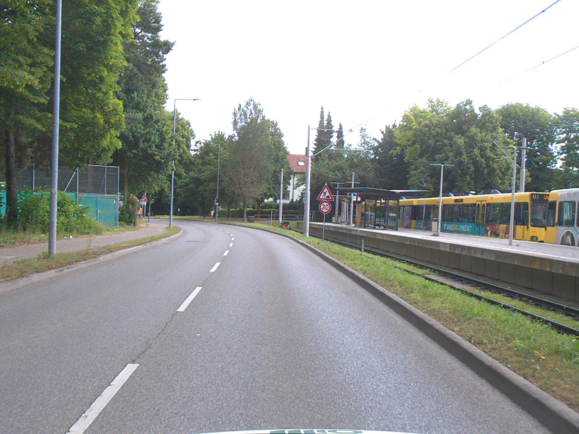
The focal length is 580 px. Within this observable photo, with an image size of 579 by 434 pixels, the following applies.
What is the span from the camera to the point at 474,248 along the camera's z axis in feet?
70.0

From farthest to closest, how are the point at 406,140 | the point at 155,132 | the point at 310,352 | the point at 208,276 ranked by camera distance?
the point at 406,140
the point at 155,132
the point at 208,276
the point at 310,352

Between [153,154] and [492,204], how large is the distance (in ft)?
77.2

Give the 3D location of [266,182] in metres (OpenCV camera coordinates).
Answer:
(-2.91, -4.07, 72.18)

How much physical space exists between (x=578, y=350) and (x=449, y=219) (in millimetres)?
36064

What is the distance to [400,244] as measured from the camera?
33148 millimetres

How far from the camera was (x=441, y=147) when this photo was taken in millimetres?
65950

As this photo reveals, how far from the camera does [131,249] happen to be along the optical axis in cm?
2138

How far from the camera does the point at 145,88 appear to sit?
42.1 meters

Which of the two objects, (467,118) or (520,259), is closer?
(520,259)

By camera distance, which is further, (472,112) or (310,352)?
(472,112)

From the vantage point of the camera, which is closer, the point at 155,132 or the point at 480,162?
the point at 155,132

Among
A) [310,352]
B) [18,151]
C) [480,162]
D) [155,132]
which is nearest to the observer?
[310,352]

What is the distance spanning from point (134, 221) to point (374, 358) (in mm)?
38249

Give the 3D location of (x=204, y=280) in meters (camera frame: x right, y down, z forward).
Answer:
(-1.91, 1.36, 13.13)

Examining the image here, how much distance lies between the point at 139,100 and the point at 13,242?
21.8 metres

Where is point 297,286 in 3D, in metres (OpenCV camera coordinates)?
(0.16, 1.39, 12.15)

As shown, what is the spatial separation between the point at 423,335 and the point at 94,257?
1224 centimetres

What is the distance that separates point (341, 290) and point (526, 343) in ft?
19.0

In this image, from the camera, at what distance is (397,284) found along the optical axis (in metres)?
11.3

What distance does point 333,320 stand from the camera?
8346 mm

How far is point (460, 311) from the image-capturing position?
820 centimetres

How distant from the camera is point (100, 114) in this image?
2224 cm
